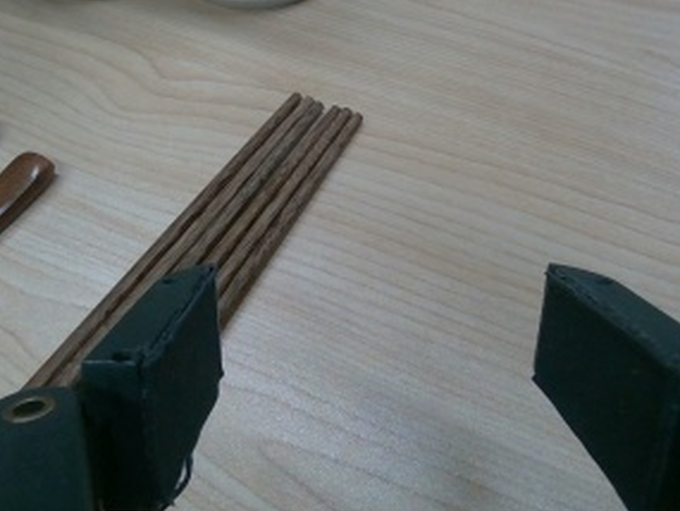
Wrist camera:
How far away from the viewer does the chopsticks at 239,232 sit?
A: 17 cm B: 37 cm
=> A
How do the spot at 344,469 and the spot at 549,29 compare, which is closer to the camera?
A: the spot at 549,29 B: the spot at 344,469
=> B
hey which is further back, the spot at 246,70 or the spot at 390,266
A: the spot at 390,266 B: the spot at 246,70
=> B
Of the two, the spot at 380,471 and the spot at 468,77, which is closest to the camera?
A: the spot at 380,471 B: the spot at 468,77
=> A
